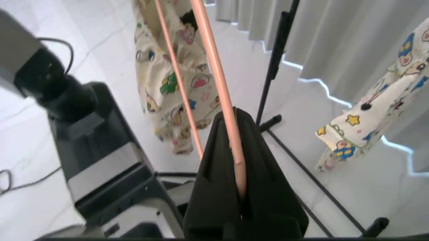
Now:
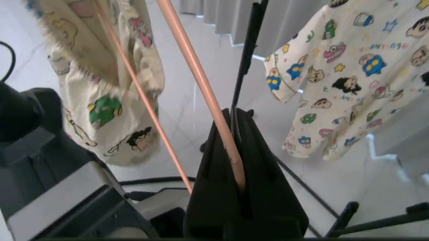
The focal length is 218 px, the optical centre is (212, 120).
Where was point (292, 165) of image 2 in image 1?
[319, 173]
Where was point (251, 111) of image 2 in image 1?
[279, 116]
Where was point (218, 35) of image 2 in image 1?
[251, 41]
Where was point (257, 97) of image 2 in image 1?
[285, 103]
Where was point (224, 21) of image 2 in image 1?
[257, 28]
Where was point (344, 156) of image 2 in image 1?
[376, 169]
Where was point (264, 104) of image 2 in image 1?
[292, 110]
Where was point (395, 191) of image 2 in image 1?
out of view
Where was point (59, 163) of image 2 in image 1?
[106, 142]
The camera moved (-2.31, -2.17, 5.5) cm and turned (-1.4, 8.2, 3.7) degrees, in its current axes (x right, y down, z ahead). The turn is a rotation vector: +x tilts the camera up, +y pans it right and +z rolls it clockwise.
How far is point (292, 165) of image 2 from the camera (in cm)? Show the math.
Match in image 1: (319, 173)
Lens distortion: small
Without the rotation = (319, 173) rotated by (1.4, -8.2, -3.7) degrees = (285, 159)
Disparity in x = 285 − 292 = -7 px, too small to triangulate
Depth by eye ≈ 116.0 cm
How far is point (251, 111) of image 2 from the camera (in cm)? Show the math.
Match in image 1: (279, 116)
Lens distortion: small
Without the rotation = (279, 116) rotated by (1.4, -8.2, -3.7) degrees = (246, 108)
Disparity in x = 246 − 251 = -5 px, too small to triangulate
Depth by eye ≈ 131.0 cm
